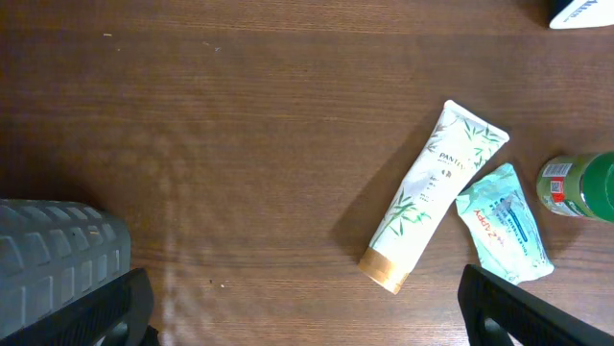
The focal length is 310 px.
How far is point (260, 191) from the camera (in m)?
0.35
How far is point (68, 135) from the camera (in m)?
0.35
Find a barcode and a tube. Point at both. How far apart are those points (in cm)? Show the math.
Barcode: pixel (557, 169), depth ≈ 32.3 cm
Tube: pixel (465, 140), depth ≈ 33.1 cm
Gap in the image plane ≈ 9.9 cm
Depth gap = 33.1 - 32.3 = 0.8 cm
Straight-line distance = √(gap in the image plane² + depth gap²) = √(9.9² + 0.8²) = 9.9 cm
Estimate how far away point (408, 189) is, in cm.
33.0
